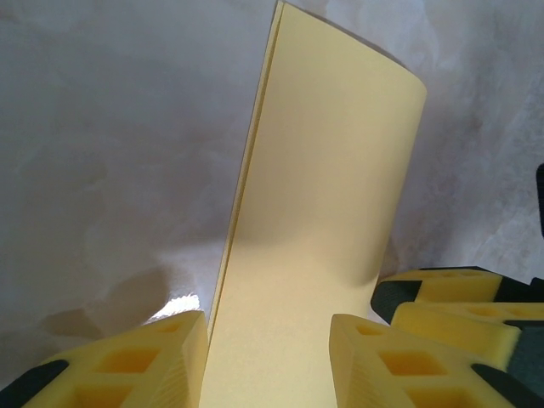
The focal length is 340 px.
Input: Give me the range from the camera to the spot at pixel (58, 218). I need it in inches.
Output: Approx. 3.0 in.
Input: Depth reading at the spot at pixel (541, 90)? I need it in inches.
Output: Approx. 10.6 in.
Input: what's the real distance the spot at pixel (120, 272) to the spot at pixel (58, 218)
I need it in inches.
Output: Approx. 0.8 in.
